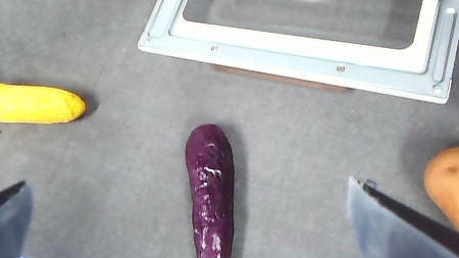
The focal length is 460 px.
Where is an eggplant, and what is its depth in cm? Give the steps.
Pixel: (210, 163)
Edges: (193, 220), (233, 216)
Apparent size = sqrt((233 - 193)**2 + (220 - 216)**2) = 40 px
Actual size ~ 3.5 cm
Depth = focal length * actual size / apparent size = 460 * 3.5 / 40 = 40.2 cm
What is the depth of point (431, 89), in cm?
37.1
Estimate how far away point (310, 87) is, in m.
0.453
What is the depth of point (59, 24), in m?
0.583
